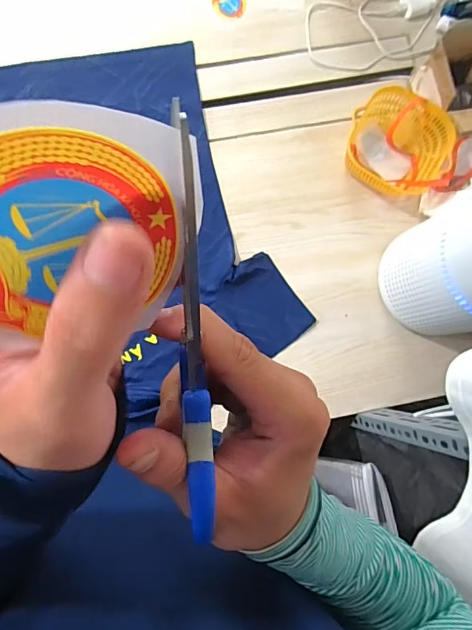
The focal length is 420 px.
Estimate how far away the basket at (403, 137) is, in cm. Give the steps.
Edges: (347, 140), (458, 140)
True size: about 19.6 cm
Apparent size = 458 - 347 = 111 px
Depth = focal length * true size / apparent size = 420 * 19.6 / 111 = 74.2 cm
